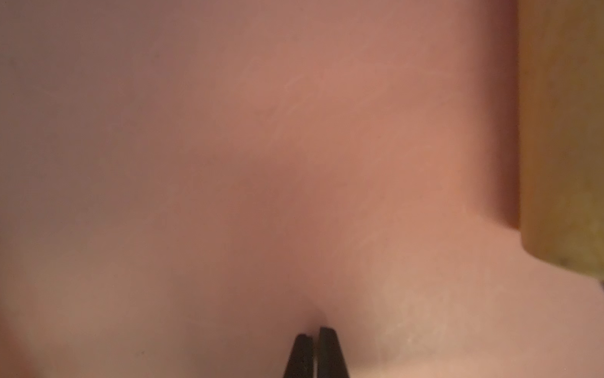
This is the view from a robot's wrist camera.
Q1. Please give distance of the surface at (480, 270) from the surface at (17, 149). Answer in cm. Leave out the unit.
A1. 16.1

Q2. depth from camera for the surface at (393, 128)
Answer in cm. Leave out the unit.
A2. 8.3

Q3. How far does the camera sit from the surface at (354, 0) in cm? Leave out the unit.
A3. 7.5

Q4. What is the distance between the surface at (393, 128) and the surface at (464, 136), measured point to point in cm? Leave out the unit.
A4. 2.4

